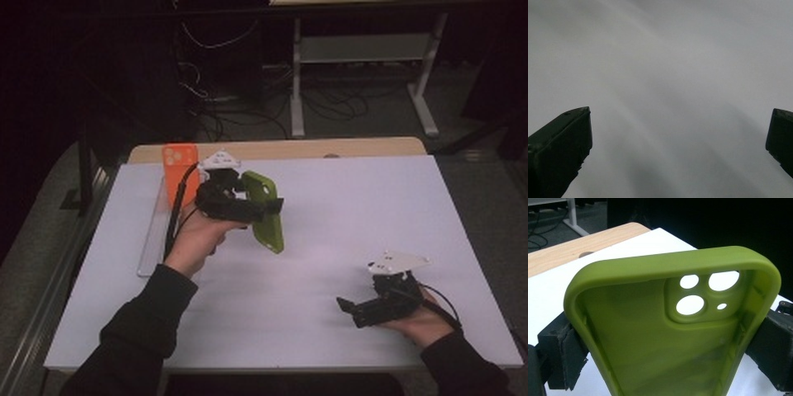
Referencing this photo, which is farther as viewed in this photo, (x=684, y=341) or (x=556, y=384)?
(x=684, y=341)

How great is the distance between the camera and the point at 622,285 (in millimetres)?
67

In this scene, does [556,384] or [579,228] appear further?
[579,228]

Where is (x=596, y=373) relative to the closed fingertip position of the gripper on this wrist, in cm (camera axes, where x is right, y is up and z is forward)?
(-8.5, -9.1, 11.1)

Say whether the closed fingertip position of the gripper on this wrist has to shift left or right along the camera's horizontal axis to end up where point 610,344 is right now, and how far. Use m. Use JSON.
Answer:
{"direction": "left", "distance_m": 0.027}

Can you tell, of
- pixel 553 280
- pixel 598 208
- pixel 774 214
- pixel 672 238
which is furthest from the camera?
pixel 598 208

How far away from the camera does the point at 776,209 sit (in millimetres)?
685

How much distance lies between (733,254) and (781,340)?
0.123 feet

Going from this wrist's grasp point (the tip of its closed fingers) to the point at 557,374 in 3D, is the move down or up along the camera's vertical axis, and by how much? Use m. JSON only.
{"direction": "down", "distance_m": 0.022}

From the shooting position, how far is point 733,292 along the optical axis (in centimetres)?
7.9

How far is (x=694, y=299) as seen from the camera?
1.202 feet

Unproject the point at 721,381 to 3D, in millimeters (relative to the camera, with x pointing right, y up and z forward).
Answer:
(38, -53, 114)

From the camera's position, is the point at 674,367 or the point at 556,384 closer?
the point at 556,384

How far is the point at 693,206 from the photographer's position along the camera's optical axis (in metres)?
0.98

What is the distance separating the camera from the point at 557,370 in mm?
66

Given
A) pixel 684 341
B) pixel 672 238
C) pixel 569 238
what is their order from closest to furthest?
1. pixel 684 341
2. pixel 672 238
3. pixel 569 238

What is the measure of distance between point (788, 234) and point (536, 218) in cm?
200.8

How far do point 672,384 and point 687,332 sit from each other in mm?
52

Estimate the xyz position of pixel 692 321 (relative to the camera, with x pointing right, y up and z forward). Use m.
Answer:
(0.015, -0.011, 0.084)

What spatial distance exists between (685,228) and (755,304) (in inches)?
43.16

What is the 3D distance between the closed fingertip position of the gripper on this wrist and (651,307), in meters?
0.04

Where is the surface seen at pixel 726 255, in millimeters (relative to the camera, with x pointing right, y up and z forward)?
(23, 15, 64)

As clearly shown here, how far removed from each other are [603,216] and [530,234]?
2.630 feet

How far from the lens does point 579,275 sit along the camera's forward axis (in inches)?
2.38

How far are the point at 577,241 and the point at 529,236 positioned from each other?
1407 mm

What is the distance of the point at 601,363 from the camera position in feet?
0.27

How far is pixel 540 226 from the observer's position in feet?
5.22
